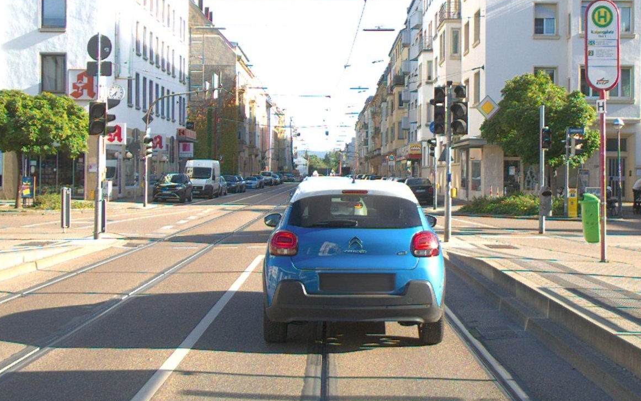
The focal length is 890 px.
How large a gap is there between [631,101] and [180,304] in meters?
39.7

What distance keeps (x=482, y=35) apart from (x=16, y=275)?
123ft

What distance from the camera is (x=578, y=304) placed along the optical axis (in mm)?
8334

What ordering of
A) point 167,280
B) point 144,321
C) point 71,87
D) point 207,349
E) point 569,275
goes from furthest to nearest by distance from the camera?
point 71,87 → point 167,280 → point 569,275 → point 144,321 → point 207,349

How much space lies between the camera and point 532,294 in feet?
32.5

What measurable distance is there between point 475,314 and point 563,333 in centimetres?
200

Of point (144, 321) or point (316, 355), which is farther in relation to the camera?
point (144, 321)

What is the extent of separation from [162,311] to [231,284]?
2.35m

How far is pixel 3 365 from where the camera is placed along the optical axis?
7.35m

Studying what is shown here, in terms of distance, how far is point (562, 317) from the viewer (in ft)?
28.4

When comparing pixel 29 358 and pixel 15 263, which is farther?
pixel 15 263

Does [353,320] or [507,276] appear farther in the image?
[507,276]

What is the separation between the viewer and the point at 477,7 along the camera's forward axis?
4866 cm

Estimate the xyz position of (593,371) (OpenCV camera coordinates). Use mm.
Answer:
(2155, 1284, 6985)

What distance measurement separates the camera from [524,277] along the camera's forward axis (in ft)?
34.6

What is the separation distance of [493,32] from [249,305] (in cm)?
3838

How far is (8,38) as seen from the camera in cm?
4662

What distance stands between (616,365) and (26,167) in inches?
1756

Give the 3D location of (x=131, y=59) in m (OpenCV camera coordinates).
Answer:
(-10.41, -7.43, 49.45)

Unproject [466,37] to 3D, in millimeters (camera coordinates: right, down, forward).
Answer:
(8872, -9440, 53463)

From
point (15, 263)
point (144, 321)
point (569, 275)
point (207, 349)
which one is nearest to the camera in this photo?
point (207, 349)

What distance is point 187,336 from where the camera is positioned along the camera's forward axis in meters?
8.47

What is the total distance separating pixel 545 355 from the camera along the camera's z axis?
7.69 meters
